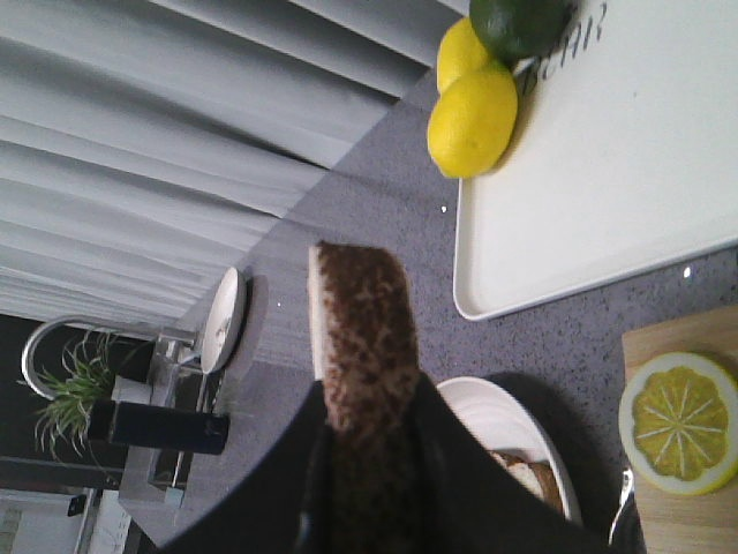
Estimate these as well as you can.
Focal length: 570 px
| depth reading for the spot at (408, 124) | 63.2 cm |
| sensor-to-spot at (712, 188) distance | 27.6 cm |
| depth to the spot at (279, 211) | 98.4 cm |
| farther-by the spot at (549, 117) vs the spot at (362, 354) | 30.8 cm |
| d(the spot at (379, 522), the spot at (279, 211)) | 91.8 cm |
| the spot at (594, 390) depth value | 30.6 cm |
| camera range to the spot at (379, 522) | 8.8 cm |
